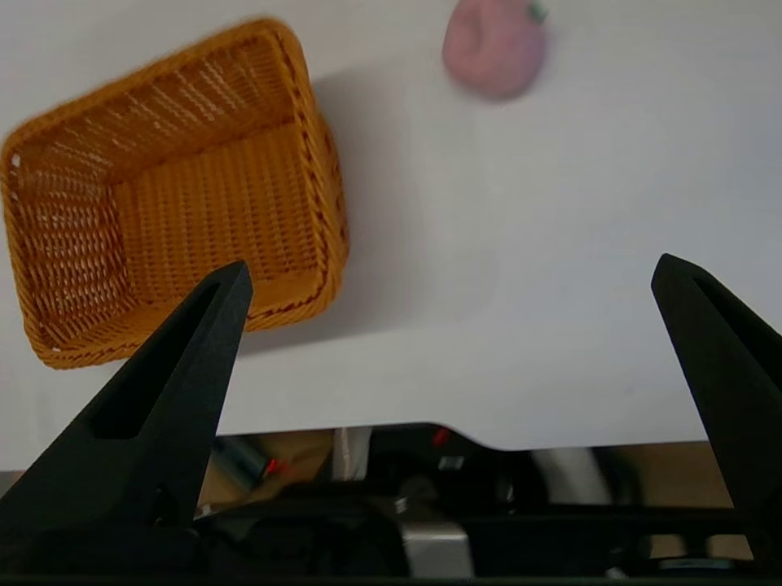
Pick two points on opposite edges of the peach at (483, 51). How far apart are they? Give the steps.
Actual size ≈ 7.3 cm
Edges: (441, 51), (546, 51)
Size in pixels = 546 − 441 = 105 px
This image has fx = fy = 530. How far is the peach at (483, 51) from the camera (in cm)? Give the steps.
Distance = focal length × actual size / size in pixels = 530 × 7.3 / 105 = 36.8 cm
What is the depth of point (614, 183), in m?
0.359
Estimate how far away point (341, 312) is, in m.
0.433
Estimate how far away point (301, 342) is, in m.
0.446
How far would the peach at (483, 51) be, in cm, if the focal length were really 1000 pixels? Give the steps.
Distance = focal length × actual size / size in pixels = 1000 × 7.3 / 105 = 69.5 cm
